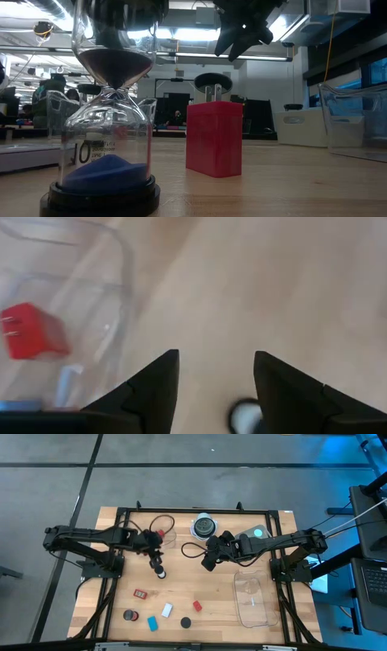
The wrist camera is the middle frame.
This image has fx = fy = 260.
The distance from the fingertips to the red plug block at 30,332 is 18.3 cm.
